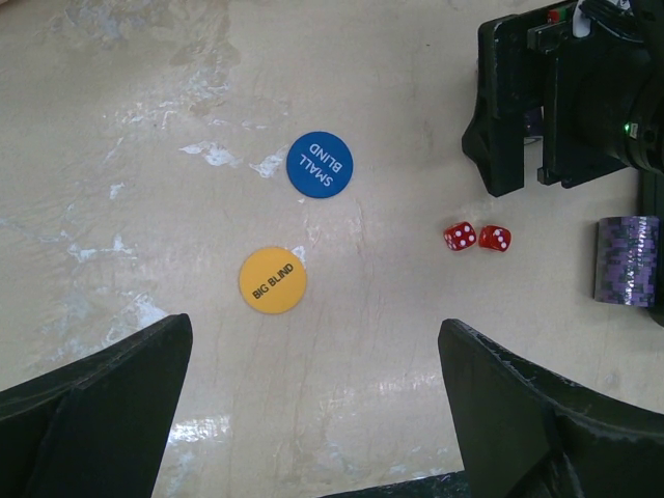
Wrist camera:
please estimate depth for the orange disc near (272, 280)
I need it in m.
~0.324 m
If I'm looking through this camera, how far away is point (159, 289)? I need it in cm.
~31.5 cm
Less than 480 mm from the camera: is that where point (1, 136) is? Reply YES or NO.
YES
